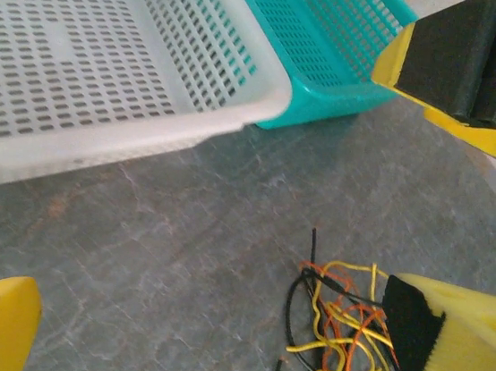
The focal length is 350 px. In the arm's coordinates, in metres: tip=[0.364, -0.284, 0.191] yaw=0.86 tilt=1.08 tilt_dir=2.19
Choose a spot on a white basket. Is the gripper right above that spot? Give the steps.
White basket: pixel (71, 59)
Spot straight below the gripper: (103, 351)
Error right in the image: about -0.069 m
Error up in the image: about 0.236 m
Image right, in the arm's axes = (cos(yaw), sin(yaw)) = (cos(0.86), sin(0.86)) = (0.652, 0.758)
Image up, in the arm's axes = (-sin(yaw), cos(yaw)) = (-0.758, 0.652)
Move = error right * image right + error up * image up = -0.069 * (0.652, 0.758) + 0.236 * (-0.758, 0.652) = (-0.224, 0.102) m
Goal = tip + move = (0.364, -0.284) + (-0.224, 0.102) = (0.140, -0.182) m
Length of the move = sqrt((-0.224)^2 + 0.102^2) = 0.246 m
Lined up (within 0.02 m)? 0.246 >= 0.02, so no
